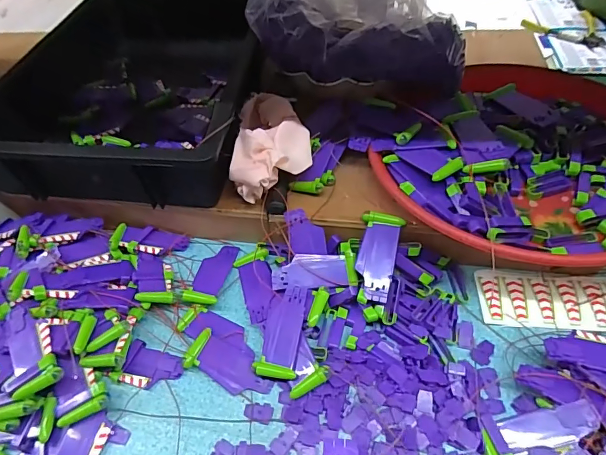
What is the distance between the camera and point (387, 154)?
0.454 metres

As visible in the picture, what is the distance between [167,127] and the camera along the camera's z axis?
53.4cm

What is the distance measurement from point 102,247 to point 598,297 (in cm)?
54.7

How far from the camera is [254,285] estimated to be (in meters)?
0.446

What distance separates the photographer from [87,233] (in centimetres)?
48.1

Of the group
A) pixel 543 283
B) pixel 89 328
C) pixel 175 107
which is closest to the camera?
pixel 89 328

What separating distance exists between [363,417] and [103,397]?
0.241 m

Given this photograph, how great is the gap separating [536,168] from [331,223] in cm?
23.0

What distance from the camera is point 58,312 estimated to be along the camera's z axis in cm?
39.8

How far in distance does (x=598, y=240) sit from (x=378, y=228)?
20.1cm

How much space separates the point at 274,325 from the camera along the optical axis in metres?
0.403

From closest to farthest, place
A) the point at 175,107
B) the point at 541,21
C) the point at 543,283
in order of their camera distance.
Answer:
the point at 543,283
the point at 175,107
the point at 541,21

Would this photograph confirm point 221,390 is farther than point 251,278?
No

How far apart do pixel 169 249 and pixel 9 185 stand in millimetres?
196

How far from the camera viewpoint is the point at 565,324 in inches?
16.27

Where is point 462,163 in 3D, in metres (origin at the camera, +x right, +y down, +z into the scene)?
(0.164, -0.066, 0.427)

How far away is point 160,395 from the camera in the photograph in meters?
0.385

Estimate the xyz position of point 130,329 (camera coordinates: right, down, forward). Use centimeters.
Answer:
(-17.6, 10.4, 40.4)

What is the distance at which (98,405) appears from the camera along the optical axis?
0.364 m

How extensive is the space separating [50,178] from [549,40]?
85.2cm

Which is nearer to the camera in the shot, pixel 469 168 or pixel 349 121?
pixel 469 168

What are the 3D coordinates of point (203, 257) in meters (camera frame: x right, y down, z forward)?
(-0.121, 0.036, 0.482)

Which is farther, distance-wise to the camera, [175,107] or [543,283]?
[175,107]
